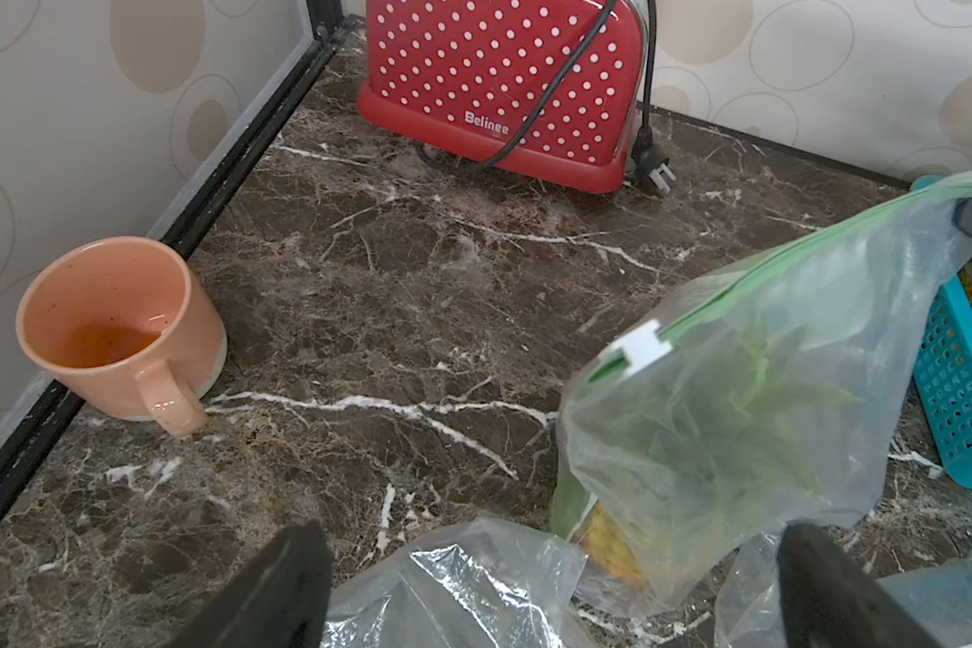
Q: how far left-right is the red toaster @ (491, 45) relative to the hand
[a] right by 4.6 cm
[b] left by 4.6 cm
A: b
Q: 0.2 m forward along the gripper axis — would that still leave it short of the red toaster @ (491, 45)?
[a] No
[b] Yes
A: b
